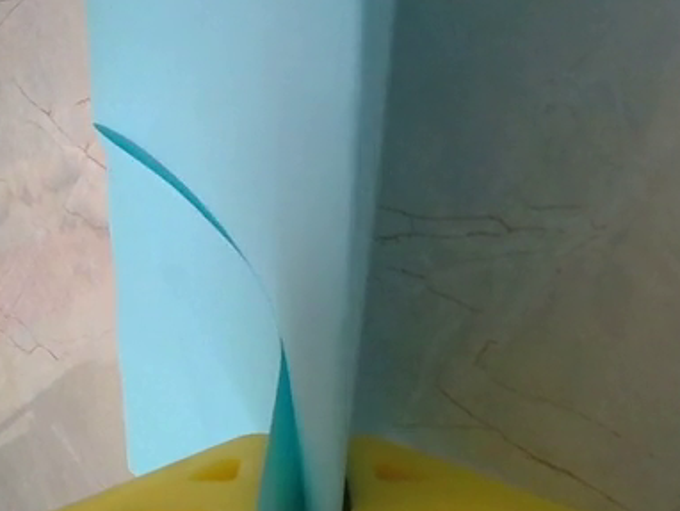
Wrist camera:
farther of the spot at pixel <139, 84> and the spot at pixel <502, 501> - the spot at pixel <139, 84>
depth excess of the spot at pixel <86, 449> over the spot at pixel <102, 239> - 52 millimetres
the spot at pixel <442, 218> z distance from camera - 84 millimetres
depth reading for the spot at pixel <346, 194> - 92 millimetres
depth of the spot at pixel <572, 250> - 74 millimetres
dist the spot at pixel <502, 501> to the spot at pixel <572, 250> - 26 millimetres
